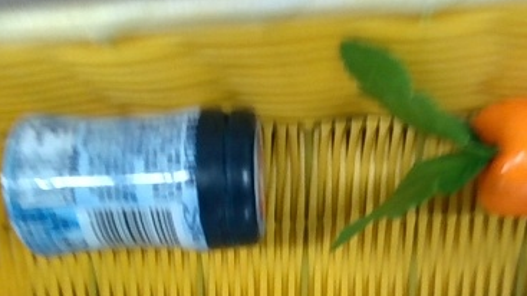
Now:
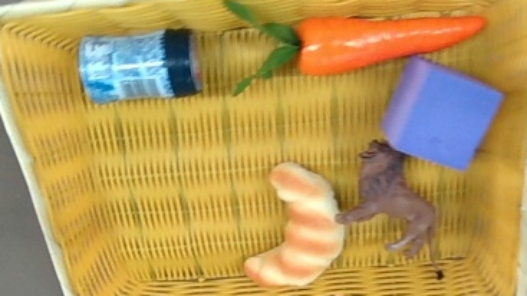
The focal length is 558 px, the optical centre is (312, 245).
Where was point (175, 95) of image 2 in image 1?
[210, 243]
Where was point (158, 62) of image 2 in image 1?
[181, 174]
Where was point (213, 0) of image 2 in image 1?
[318, 45]
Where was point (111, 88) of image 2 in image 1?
[71, 224]
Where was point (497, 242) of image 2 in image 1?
out of view
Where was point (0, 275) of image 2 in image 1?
out of view
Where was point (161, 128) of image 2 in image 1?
out of view
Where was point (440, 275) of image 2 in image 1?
out of view
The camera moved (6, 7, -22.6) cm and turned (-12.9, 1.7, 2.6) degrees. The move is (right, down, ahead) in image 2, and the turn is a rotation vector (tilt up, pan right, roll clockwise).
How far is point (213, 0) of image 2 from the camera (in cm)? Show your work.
In image 1: (318, 45)
Lens distortion: small
With the camera's turn undone = (318, 45) rotated by (12.9, -1.7, -2.6) degrees = (288, -112)
Shift in y = -112 - 0 = -112 px
Pixels from centre = -112 - 245 = -357 px
Depth = (focal length * move down - pixels from centre * move ahead) / shift = (558 * 7 - (-357) * (-22.6)) / (-112) = (3906 - 8068.2) / (-112) = -4162.2 / (-112) = 37.2 cm
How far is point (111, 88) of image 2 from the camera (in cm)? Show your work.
In image 1: (71, 224)
Lens distortion: small
With the camera's turn undone = (71, 224) rotated by (12.9, -1.7, -2.6) degrees = (39, 106)
Shift in x = 39 - 111 = -72 px
Pixels from centre = 39 - 312 = -273 px
Depth = (focal length * move right - pixels from centre * move ahead) / shift = (558 * 6 - (-273) * (-22.6)) / (-72) = (3348 - 6169.8) / (-72) = -2821.8 / (-72) = 39.2 cm
